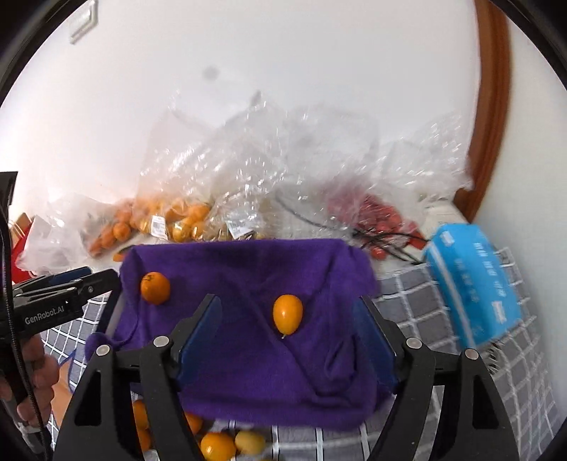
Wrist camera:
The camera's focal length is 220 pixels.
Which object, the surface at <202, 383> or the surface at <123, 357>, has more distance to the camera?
The surface at <202, 383>
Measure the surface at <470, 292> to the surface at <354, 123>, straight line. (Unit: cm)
~30.9 centimeters
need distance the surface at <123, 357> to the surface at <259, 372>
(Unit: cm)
~16.3 centimeters
